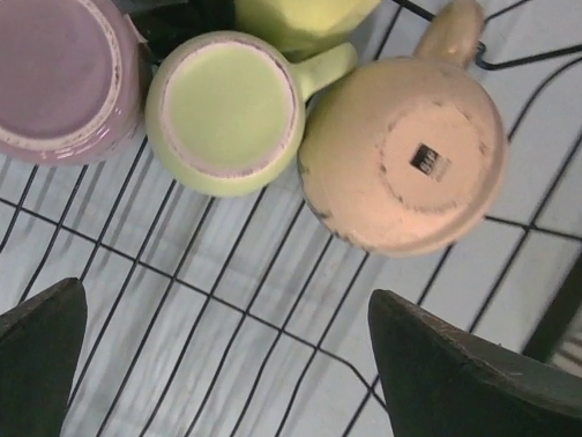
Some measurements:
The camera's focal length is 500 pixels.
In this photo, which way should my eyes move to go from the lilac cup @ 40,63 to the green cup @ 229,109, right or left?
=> right
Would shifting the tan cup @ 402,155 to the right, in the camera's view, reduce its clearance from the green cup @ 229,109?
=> no
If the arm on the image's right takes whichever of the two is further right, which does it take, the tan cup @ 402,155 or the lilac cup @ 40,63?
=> the tan cup
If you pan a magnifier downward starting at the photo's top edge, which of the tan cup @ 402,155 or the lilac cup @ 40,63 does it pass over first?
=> the lilac cup
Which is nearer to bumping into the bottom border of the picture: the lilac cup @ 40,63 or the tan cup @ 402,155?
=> the tan cup
